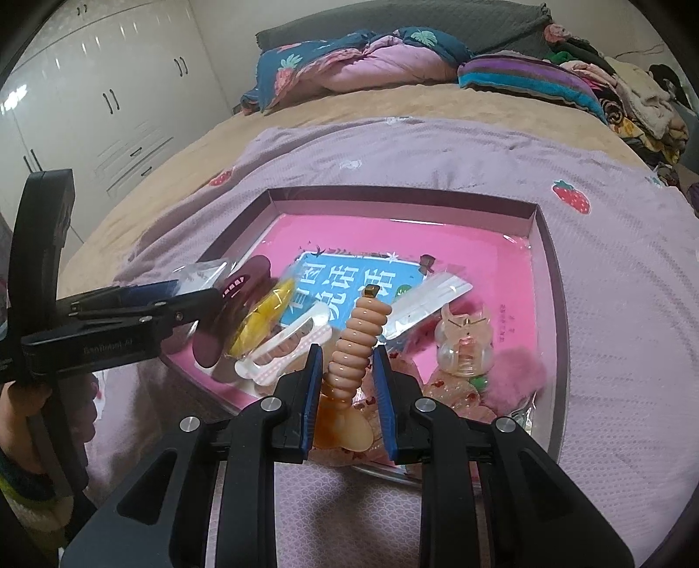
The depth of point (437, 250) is 0.23 meters.
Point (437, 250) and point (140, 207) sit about 0.86 meters from each other.
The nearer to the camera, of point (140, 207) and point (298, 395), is point (298, 395).
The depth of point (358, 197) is 0.27 meters.
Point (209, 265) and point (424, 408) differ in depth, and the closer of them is point (424, 408).
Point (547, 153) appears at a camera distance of 0.31 meters.
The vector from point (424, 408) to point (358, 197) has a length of 0.24 meters.
